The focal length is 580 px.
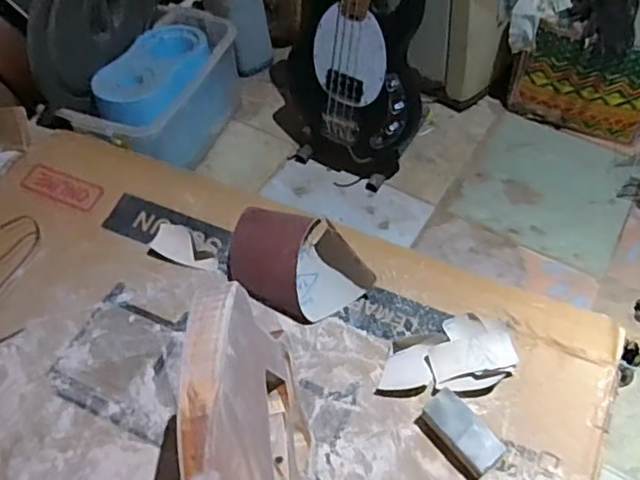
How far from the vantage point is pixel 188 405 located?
407 millimetres

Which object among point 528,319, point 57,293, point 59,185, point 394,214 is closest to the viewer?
point 528,319

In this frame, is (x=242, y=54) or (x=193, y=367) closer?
(x=193, y=367)

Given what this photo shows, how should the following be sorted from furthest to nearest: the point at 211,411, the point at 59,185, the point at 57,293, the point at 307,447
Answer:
the point at 59,185 > the point at 57,293 > the point at 307,447 > the point at 211,411

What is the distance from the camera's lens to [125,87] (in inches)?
52.41

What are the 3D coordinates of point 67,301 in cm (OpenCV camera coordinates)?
(-32.6, 8.0, 79.5)

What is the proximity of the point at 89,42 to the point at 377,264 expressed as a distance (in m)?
0.883

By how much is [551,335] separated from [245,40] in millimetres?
1169

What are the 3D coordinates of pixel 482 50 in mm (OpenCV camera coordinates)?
(394, -458, 1369)

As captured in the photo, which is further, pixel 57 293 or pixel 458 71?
pixel 458 71

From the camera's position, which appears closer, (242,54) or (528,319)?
(528,319)

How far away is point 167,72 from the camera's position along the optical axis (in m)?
1.355

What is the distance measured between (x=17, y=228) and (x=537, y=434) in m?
0.734

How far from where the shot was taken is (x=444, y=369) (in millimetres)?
680

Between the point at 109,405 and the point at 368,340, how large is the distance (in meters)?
0.314

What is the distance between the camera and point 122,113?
130.3 centimetres

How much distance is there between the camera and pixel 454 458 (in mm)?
628

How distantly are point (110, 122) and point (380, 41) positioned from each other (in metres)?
0.595

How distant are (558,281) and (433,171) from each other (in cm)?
40.0

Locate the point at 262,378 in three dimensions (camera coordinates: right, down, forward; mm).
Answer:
(-48, 117, 501)

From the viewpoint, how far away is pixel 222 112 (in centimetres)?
148.0

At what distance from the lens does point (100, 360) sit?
0.751m

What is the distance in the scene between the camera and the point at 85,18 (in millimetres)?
1233
